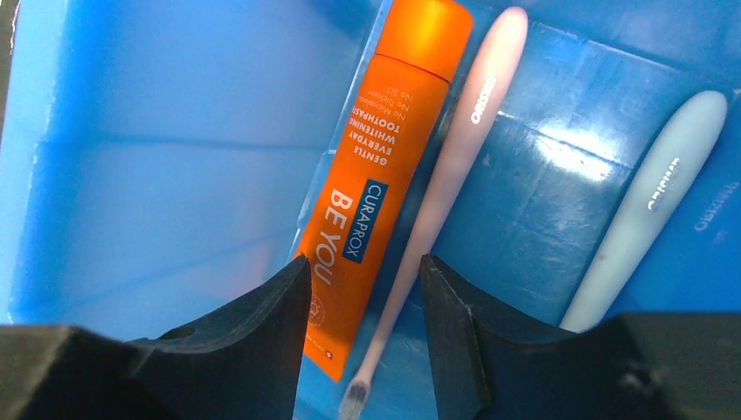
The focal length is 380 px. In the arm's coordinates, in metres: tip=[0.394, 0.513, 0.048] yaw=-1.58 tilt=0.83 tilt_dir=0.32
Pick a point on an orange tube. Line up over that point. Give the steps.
Orange tube: pixel (384, 166)
Where the gripper would land: (351, 258)
Offset right in the image: about 0.017 m
Offset up in the image: about 0.035 m
Image right, in the arm's axes = (cos(yaw), sin(yaw)) = (cos(-1.58), sin(-1.58)) = (-0.009, -1.000)
Image up, in the arm's axes = (-sin(yaw), cos(yaw)) = (1.000, -0.009)
Move = offset right * image right + offset up * image up = 0.017 * (-0.009, -1.000) + 0.035 * (1.000, -0.009) = (0.035, -0.017) m
Target = tip + move = (0.394, 0.513) + (0.035, -0.017) = (0.429, 0.496) m
Length of the move = sqrt(0.035^2 + (-0.017)^2) = 0.039 m
Lined up to begin with (within 0.02 m)? 0.039 >= 0.02, so no
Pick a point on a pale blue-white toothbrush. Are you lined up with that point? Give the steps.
Pale blue-white toothbrush: pixel (651, 210)
Where the gripper would land: (351, 258)
Offset right in the image: about 0.102 m
Offset up in the image: about 0.021 m
Image right, in the arm's axes = (cos(yaw), sin(yaw)) = (cos(-1.58), sin(-1.58)) = (-0.009, -1.000)
Image up, in the arm's axes = (-sin(yaw), cos(yaw)) = (1.000, -0.009)
Move = offset right * image right + offset up * image up = 0.102 * (-0.009, -1.000) + 0.021 * (1.000, -0.009) = (0.020, -0.102) m
Target = tip + move = (0.394, 0.513) + (0.020, -0.102) = (0.414, 0.411) m
Length of the move = sqrt(0.020^2 + (-0.102)^2) = 0.104 m
Lined up (within 0.02 m)? 0.104 >= 0.02, so no
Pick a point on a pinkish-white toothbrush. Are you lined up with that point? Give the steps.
Pinkish-white toothbrush: pixel (454, 166)
Where the gripper would land: (351, 258)
Offset right in the image: about 0.038 m
Offset up in the image: about 0.035 m
Image right, in the arm's axes = (cos(yaw), sin(yaw)) = (cos(-1.58), sin(-1.58)) = (-0.009, -1.000)
Image up, in the arm's axes = (-sin(yaw), cos(yaw)) = (1.000, -0.009)
Move = offset right * image right + offset up * image up = 0.038 * (-0.009, -1.000) + 0.035 * (1.000, -0.009) = (0.035, -0.038) m
Target = tip + move = (0.394, 0.513) + (0.035, -0.038) = (0.429, 0.475) m
Length of the move = sqrt(0.035^2 + (-0.038)^2) = 0.052 m
Lined up (within 0.02 m)? 0.052 >= 0.02, so no
